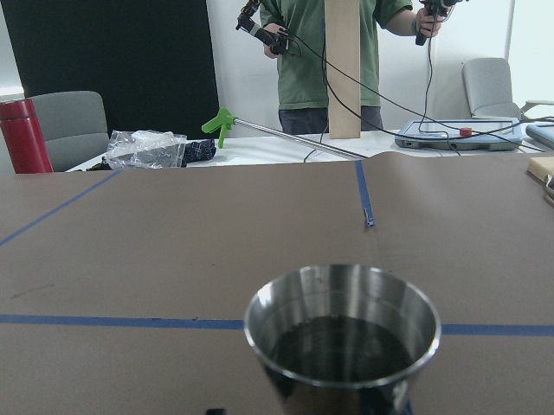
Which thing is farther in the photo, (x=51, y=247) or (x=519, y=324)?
(x=51, y=247)

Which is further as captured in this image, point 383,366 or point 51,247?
point 51,247

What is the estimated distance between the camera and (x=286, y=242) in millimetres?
394

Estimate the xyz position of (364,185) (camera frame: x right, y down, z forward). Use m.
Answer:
(0.114, -0.032, 0.525)

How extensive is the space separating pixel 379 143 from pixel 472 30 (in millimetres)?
1577

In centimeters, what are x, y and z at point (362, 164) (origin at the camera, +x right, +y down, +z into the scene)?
(12.8, -6.8, 60.6)

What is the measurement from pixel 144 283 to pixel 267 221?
150mm

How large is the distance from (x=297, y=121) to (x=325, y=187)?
0.928 meters

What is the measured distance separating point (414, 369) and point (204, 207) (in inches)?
17.14

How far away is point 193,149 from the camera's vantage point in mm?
1083

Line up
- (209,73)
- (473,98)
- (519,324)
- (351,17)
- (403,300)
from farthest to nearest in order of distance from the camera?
(209,73) → (473,98) → (351,17) → (519,324) → (403,300)

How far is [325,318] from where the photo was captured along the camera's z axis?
12.2cm

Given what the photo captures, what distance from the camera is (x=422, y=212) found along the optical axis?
17.07 inches

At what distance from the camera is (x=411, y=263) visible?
0.341 m

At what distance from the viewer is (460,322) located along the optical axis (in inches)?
10.53

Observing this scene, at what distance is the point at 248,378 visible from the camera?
0.238 meters

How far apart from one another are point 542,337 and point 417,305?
19.8 cm

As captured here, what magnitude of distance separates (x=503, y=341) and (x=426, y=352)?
195 mm

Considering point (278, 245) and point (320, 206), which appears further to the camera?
point (320, 206)

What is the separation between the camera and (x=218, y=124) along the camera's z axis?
1.224m

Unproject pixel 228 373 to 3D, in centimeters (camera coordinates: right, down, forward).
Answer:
(-2.9, 9.9, 24.3)

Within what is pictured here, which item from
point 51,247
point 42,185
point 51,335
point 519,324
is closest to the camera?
point 519,324

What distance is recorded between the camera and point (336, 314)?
0.121 metres
